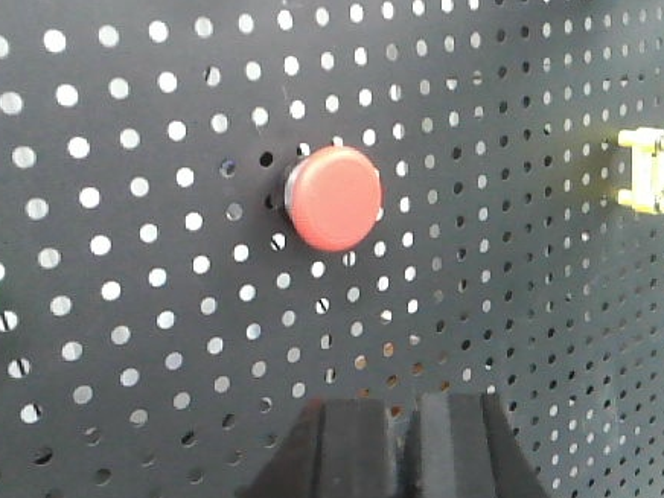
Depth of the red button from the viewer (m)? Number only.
0.269
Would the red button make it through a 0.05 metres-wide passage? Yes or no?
Yes
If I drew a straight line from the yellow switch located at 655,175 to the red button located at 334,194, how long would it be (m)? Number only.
0.190
